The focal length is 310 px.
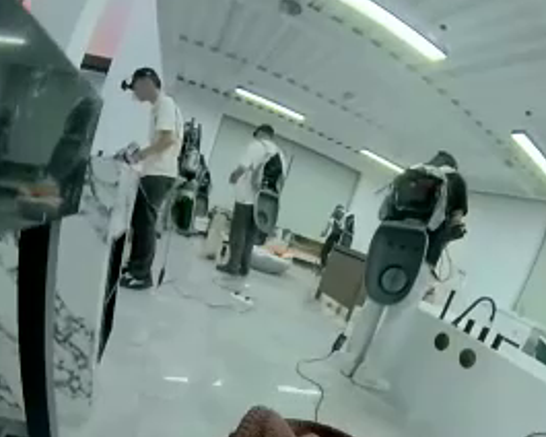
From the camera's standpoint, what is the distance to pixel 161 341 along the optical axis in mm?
1537

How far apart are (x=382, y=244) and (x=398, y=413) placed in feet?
3.24

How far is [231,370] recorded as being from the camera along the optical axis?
1440 mm

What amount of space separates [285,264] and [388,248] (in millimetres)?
3191

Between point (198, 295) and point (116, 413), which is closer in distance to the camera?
point (116, 413)

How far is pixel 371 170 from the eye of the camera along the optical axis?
6326mm

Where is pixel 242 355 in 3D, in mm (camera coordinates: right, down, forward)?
(-182, 761, 1643)

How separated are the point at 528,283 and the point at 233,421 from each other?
17.379 feet

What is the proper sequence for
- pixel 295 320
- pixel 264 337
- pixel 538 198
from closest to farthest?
pixel 264 337 → pixel 295 320 → pixel 538 198

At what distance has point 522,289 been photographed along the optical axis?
13.643ft

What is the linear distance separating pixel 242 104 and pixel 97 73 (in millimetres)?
2772

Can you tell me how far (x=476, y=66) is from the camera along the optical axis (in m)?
2.88

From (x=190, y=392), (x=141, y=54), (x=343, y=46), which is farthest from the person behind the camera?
(x=141, y=54)

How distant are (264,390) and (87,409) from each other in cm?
81.5

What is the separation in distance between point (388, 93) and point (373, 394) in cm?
389.3

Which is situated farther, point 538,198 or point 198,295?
point 538,198

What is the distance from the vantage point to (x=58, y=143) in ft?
0.93

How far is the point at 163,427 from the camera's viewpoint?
874 mm

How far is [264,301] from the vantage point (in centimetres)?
299.7

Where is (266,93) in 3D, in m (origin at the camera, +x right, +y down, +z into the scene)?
(-0.110, -2.161, 5.621)

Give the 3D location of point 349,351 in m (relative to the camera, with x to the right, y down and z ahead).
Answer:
(0.501, 0.838, 1.856)

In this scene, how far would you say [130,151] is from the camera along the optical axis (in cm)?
224.6

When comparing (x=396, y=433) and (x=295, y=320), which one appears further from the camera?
(x=295, y=320)
